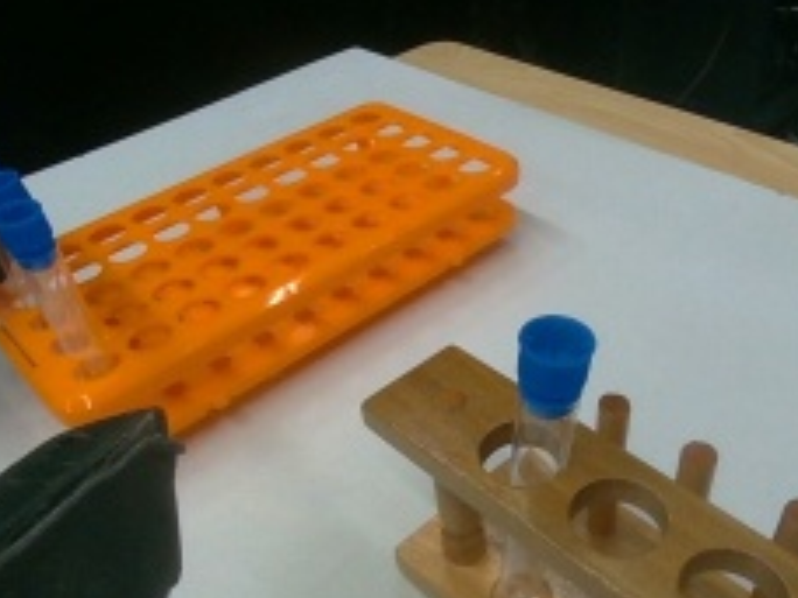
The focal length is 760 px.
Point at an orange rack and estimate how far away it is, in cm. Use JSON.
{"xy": [253, 260], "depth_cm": 33.7}
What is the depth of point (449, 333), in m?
0.363
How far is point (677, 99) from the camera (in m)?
1.562
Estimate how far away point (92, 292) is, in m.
0.329
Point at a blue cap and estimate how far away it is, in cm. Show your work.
Location: (558, 340)
Opposite edges: (556, 316), (556, 414)
Size in pixels = 414 - 316 = 98 px
Physical size ≈ 2.1 cm
Depth = focal length × physical size / size in pixels = 760 × 2.1 / 98 = 16.3 cm
